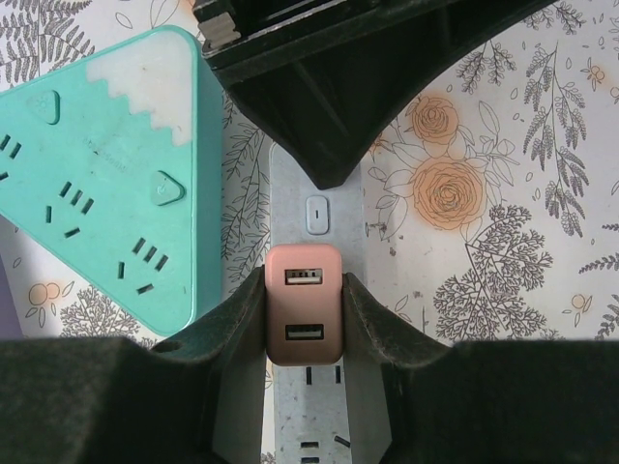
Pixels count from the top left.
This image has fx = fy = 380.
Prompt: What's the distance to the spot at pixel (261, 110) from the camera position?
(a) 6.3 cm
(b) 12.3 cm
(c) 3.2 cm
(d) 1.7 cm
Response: b

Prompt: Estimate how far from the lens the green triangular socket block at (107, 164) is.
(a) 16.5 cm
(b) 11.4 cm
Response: a

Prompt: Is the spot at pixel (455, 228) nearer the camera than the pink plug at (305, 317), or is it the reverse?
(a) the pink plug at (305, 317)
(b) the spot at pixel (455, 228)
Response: a

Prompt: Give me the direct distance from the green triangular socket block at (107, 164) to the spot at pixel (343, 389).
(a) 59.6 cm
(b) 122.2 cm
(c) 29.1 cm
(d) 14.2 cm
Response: d

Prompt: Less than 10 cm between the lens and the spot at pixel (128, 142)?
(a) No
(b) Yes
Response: a

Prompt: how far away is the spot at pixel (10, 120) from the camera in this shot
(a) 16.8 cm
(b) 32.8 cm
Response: a

